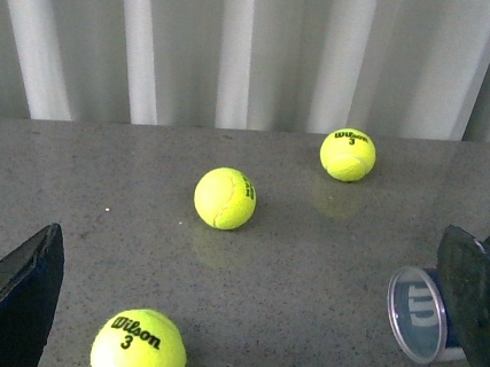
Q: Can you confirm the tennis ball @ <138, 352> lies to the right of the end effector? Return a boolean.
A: False
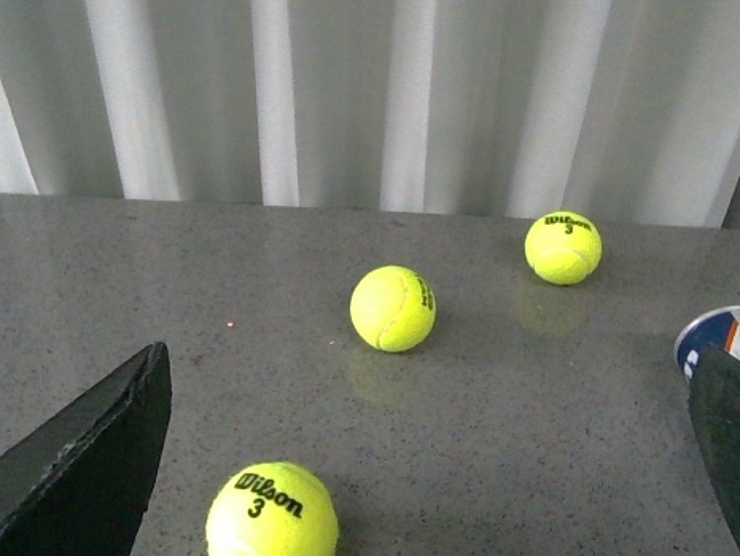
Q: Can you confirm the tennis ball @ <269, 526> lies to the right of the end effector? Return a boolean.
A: False
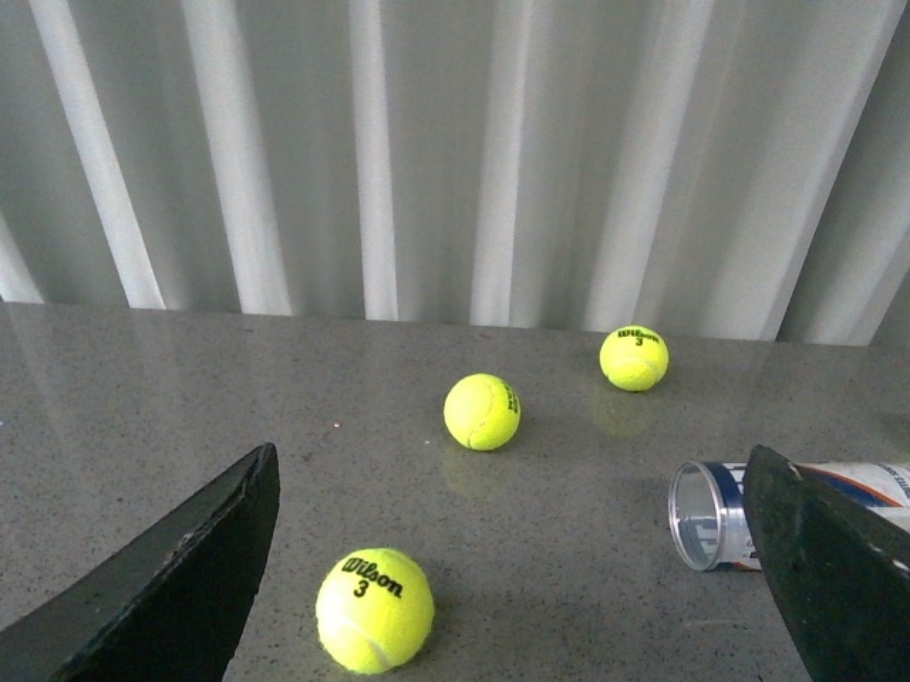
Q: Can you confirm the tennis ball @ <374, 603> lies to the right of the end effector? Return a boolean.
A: False
